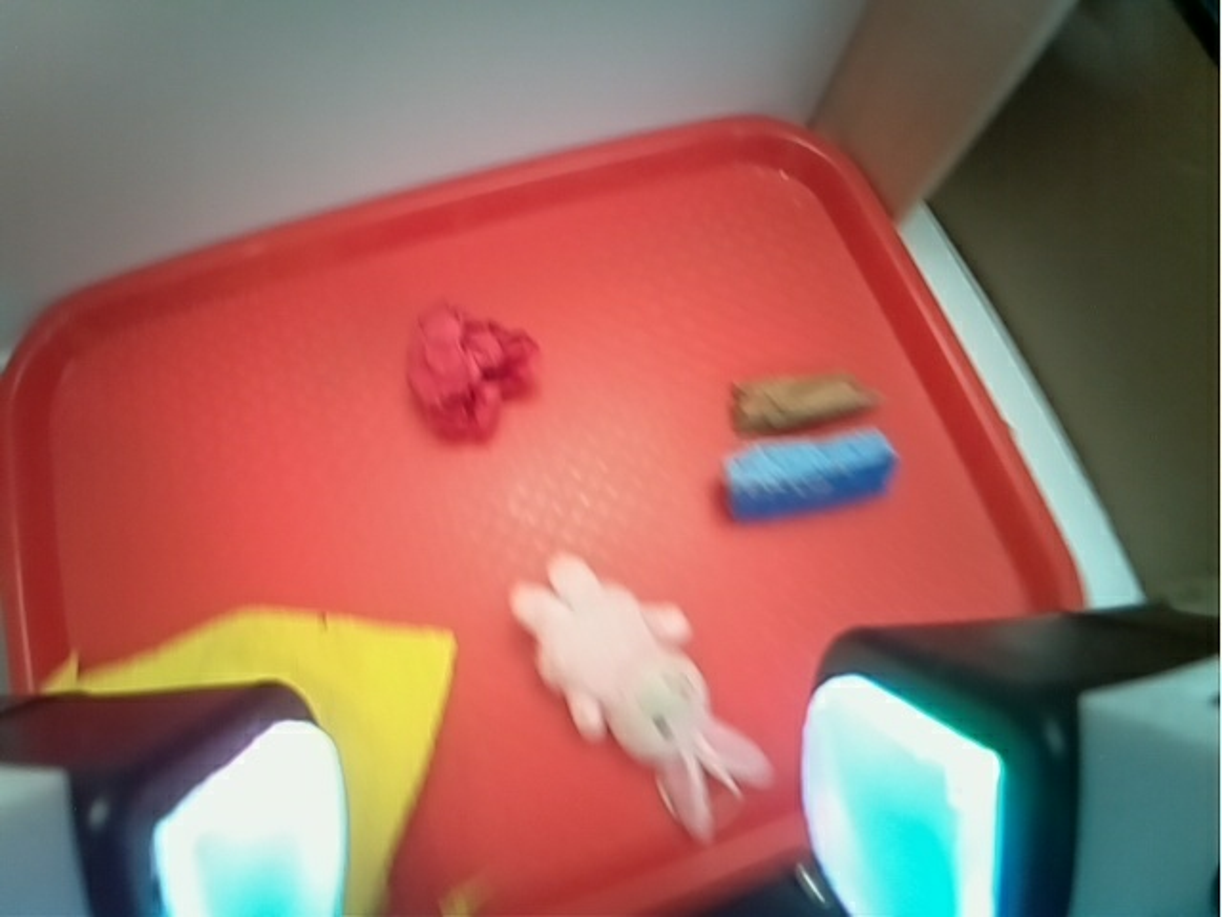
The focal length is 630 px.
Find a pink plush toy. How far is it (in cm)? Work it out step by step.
Pixel: (632, 679)
Edge pixels: (552, 558), (707, 783)
Apparent size = √((707 - 552)² + (783 - 558)²) = 273 px
True size ≈ 10.6 cm
Depth = focal length · true size / apparent size = 630 · 10.6 / 273 = 24.5 cm
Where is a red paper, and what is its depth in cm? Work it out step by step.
Pixel: (470, 367)
Edge pixels: (443, 439), (488, 319)
Apparent size = √((488 - 443)² + (439 - 319)²) = 128 px
True size ≈ 5.7 cm
Depth = focal length · true size / apparent size = 630 · 5.7 / 128 = 28.1 cm
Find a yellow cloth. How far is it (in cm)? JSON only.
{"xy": [375, 700], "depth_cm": 24.8}
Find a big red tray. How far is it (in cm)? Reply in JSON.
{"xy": [228, 461], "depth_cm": 27.7}
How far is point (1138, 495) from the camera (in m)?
0.296
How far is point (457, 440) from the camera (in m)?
0.284
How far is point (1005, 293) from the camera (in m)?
0.338
